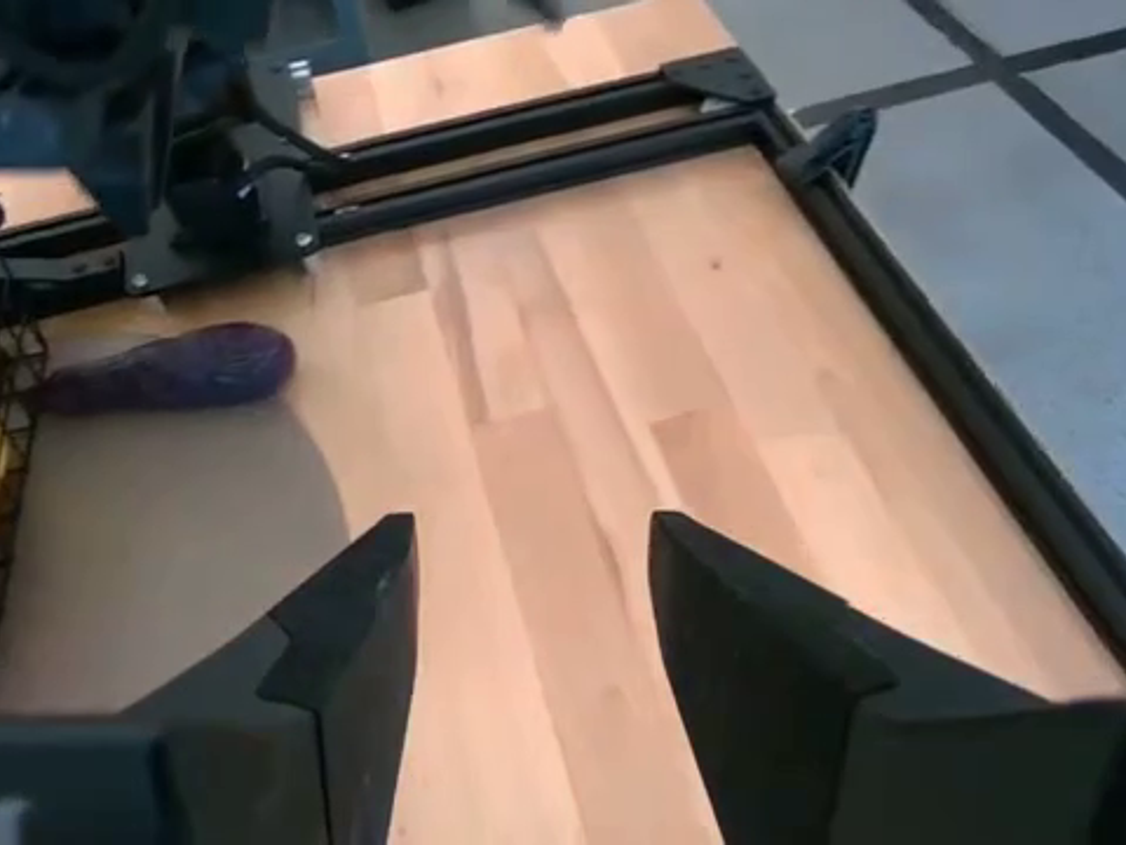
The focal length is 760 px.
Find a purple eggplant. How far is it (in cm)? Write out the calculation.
Pixel: (212, 367)
Edges: (160, 341), (172, 409)
Size in the image = sqrt((172 - 160)^2 + (409 - 341)^2) = 69 px
Real size: about 3.9 cm
Distance from the camera = focal length * real size / size in the image = 760 * 3.9 / 69 = 43.0 cm
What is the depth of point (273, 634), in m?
0.07
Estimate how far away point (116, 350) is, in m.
0.48
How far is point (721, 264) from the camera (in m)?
0.47
